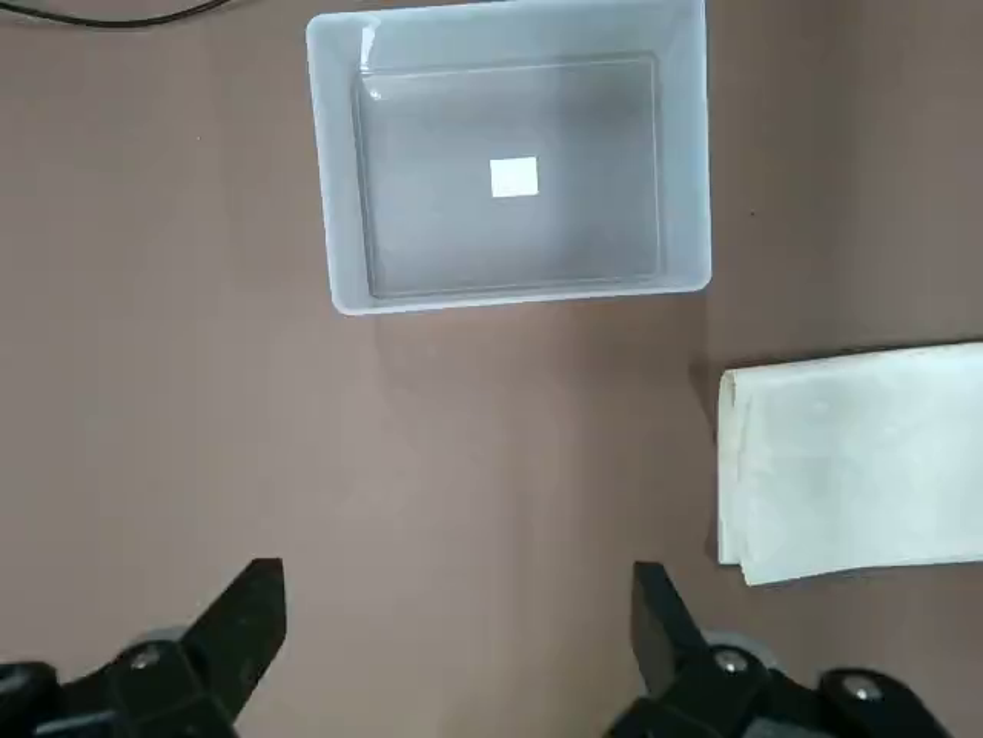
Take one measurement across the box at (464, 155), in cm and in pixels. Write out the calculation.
True size ≈ 32.5 cm
Edge pixels: (319, 166), (707, 138)
Size in pixels = √((707 − 319)² + (166 − 138)²) = 389 px
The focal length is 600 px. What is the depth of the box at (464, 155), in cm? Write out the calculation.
Distance = focal length × true size ÷ size in pixels = 600 × 32.5 ÷ 389 = 50.1 cm
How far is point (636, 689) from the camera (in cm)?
65.6
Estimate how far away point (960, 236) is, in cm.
59.4
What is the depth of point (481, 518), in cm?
63.2
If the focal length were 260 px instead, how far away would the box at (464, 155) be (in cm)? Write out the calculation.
Distance = focal length × true size ÷ size in pixels = 260 × 32.5 ÷ 389 = 21.7 cm
